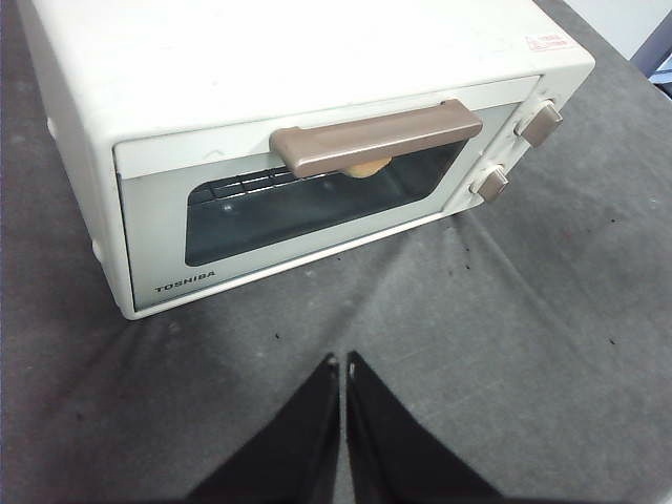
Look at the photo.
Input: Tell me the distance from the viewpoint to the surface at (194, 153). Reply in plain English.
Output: I'd say 9.2in.
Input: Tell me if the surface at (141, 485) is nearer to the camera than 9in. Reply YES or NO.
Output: NO
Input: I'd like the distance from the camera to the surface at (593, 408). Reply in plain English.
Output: Approximately 17.6in.
